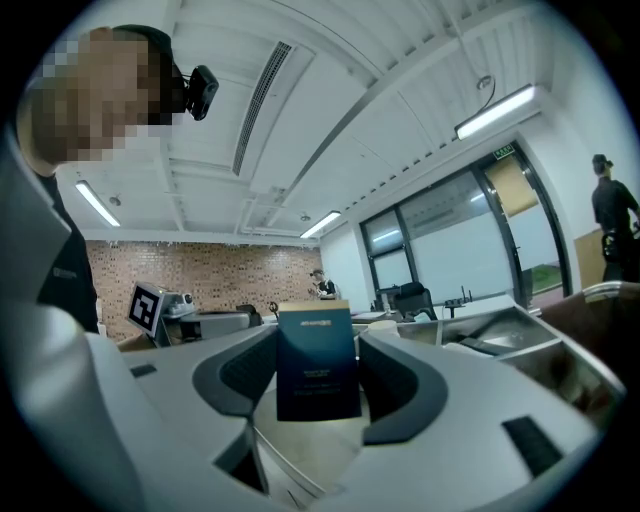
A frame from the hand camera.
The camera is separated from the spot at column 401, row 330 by 0.41 m.
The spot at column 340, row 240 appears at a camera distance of 3.75 m.
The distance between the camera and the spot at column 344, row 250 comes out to 3.63 m.
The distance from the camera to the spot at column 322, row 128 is 1.16 m.
